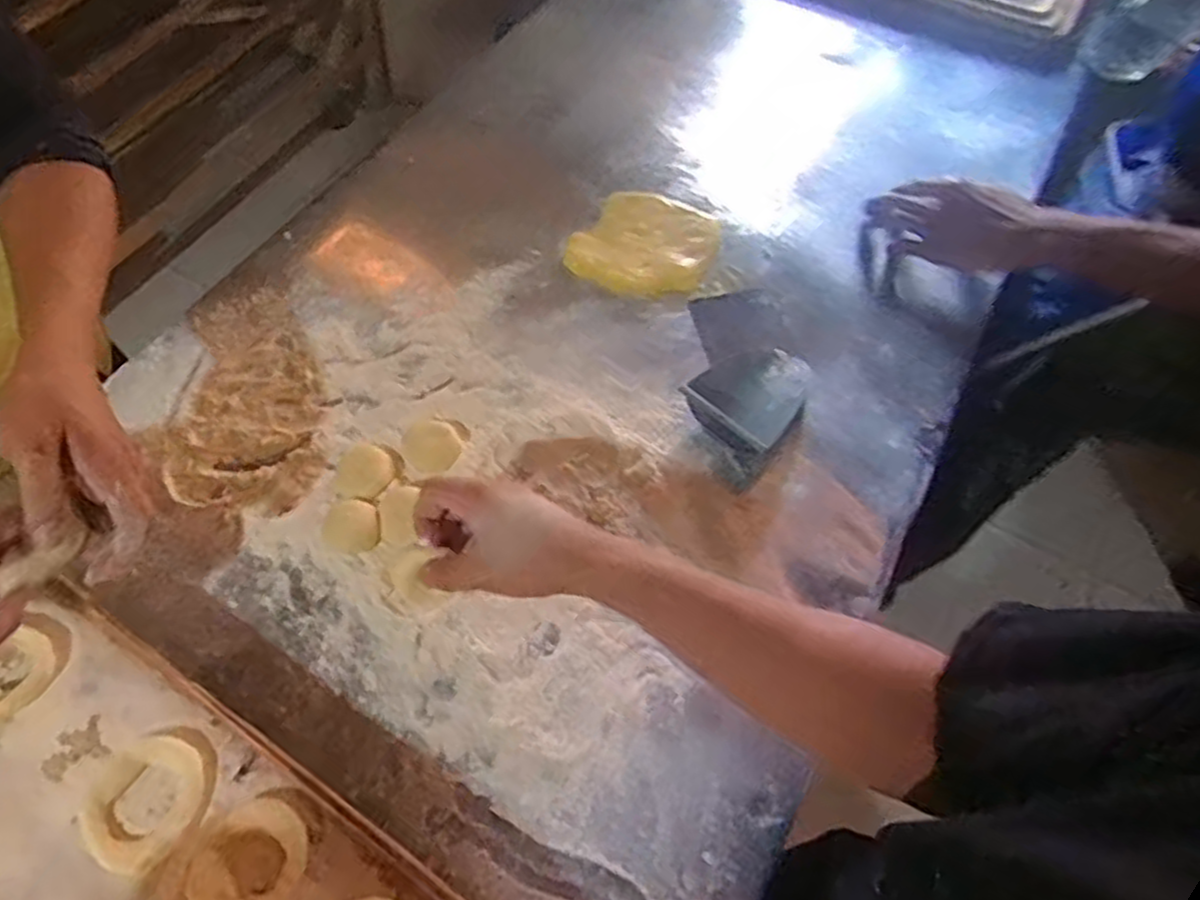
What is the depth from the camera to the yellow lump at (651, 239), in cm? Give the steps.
Edge pixels: (565, 243), (721, 243)
True size parallel to the image plane ≈ 15.6 cm
Size in pixels = 721 - 565 = 156 px
Focal length ≈ 760 px
Depth = focal length · true size / size in pixels = 760 · 15.6 / 156 = 76.0 cm
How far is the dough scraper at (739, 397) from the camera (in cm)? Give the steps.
Edge pixels: (683, 392), (808, 393)
True size parallel to the image plane ≈ 10.8 cm
Size in pixels = √((808 - 683)² + (393 - 392)²) = 125 px
Depth = focal length · true size / size in pixels = 760 · 10.8 / 125 = 65.7 cm
